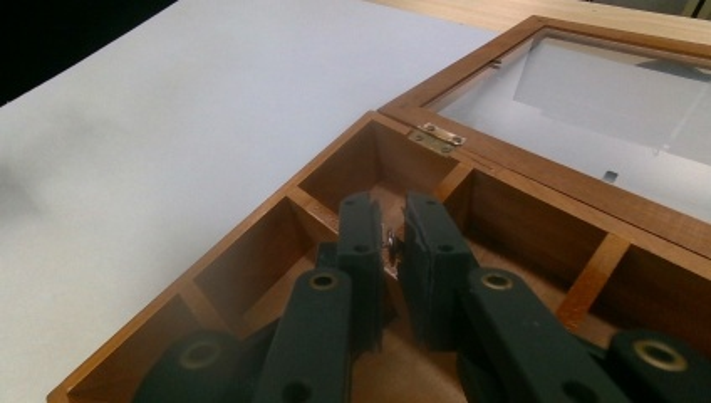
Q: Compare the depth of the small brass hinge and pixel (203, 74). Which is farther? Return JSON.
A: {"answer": "pixel (203, 74)"}
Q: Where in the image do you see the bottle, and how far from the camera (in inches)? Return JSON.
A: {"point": null, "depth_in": null}
